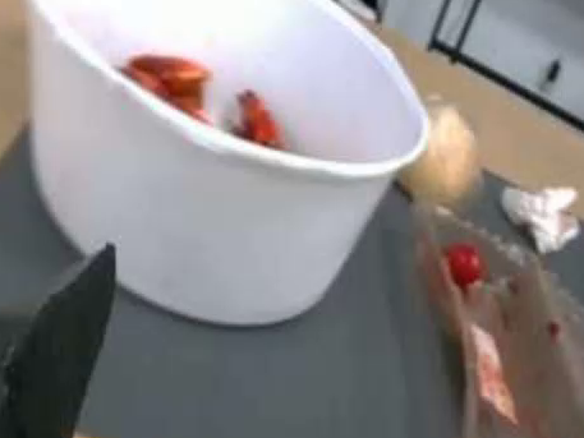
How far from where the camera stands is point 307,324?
0.344 metres

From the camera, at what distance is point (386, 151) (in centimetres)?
36.8

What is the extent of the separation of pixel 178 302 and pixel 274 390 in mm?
56

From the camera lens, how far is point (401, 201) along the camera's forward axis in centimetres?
49.6

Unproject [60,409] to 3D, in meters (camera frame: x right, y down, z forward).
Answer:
(-0.039, 0.024, 0.103)

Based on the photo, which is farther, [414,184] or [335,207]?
[414,184]

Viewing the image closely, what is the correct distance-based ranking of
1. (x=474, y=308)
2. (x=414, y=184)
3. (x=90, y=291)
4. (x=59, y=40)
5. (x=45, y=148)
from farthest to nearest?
1. (x=414, y=184)
2. (x=474, y=308)
3. (x=45, y=148)
4. (x=59, y=40)
5. (x=90, y=291)

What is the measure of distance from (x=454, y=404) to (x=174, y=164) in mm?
190

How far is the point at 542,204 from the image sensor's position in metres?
0.538

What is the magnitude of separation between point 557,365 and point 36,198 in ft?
1.013

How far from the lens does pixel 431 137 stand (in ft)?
1.610

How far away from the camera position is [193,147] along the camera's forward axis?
0.828 feet

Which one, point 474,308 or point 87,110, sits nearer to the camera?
point 87,110

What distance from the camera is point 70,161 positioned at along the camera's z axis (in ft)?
0.937

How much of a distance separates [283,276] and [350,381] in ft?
0.200

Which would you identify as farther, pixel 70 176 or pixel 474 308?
pixel 474 308

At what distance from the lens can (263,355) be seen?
12.38 inches

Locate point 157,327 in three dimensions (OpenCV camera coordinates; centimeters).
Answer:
(-6.5, 3.9, 29.9)

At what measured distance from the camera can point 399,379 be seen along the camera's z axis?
0.343 metres

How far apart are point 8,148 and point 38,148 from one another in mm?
49

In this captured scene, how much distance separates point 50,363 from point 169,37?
35.2 centimetres

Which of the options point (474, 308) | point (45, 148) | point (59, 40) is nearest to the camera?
point (59, 40)

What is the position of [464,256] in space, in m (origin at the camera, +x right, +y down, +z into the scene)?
(0.119, 0.019, 0.430)
